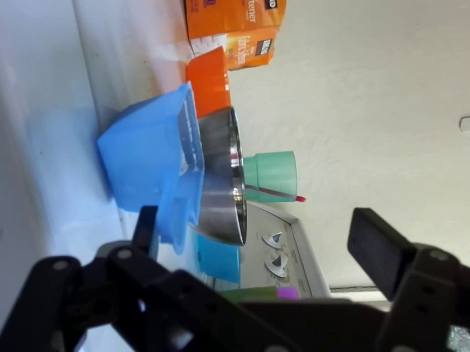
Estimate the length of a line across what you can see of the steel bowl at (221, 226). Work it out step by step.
Actual span ~ 10.7 cm
Edge pixels: (220, 241), (224, 109)
Span in the image = sqrt((224 - 220)**2 + (241 - 109)**2) = 132 px
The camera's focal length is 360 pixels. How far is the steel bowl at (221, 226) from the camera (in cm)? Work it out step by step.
Distance = focal length * actual span / span in the image = 360 * 10.7 / 132 = 29.2 cm
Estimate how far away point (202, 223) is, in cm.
28.4
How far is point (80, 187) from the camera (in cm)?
16.7
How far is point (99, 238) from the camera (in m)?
0.182
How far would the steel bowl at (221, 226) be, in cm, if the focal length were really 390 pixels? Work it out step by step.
Distance = focal length * actual span / span in the image = 390 * 10.7 / 132 = 31.6 cm
